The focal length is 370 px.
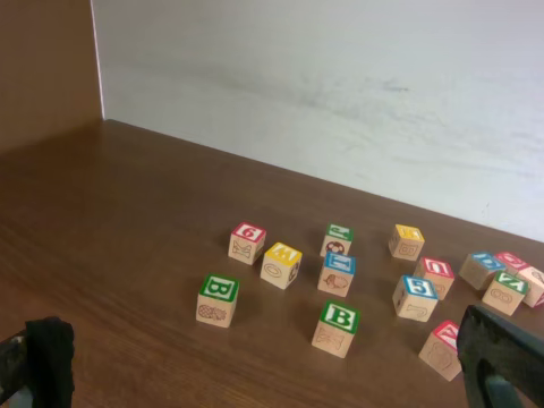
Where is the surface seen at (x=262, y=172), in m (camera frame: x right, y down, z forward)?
(-0.017, -0.052, 0.620)

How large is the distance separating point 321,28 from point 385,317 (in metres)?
0.413

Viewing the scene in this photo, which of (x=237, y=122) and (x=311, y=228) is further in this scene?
(x=237, y=122)

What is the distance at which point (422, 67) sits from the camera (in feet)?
1.719

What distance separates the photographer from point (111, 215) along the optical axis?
17.08 inches

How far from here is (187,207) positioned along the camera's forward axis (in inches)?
18.89

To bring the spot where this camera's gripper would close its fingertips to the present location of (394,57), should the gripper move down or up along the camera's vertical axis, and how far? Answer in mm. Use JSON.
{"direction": "up", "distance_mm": 242}

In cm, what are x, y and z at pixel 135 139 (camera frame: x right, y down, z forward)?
(-24.8, -11.6, 65.5)

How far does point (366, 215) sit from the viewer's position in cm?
54.5

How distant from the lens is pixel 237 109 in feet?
2.086

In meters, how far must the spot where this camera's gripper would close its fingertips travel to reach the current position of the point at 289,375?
0.216

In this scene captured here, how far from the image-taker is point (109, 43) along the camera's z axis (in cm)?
66.7

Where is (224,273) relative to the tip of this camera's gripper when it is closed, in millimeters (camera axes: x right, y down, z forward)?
(-43, 38, 283)

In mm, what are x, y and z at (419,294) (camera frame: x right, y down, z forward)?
(141, 86, 357)

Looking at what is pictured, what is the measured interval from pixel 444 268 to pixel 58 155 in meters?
0.557

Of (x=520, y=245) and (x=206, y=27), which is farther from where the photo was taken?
(x=206, y=27)

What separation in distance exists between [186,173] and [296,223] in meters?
0.196

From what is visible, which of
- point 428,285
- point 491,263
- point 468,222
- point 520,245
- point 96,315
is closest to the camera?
point 96,315

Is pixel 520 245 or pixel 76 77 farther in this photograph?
pixel 76 77

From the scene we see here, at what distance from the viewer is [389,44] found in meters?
0.525

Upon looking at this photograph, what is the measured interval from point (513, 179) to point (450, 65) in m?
0.191

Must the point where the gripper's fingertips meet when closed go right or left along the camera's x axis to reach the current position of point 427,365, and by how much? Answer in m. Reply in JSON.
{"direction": "right", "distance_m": 0.139}

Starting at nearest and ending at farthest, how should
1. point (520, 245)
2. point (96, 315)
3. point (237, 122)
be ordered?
point (96, 315), point (520, 245), point (237, 122)

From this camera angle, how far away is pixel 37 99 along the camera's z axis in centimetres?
58.3

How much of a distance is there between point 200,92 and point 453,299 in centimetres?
50.3

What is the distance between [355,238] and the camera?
485 mm

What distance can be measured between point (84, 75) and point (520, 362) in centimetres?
76.4
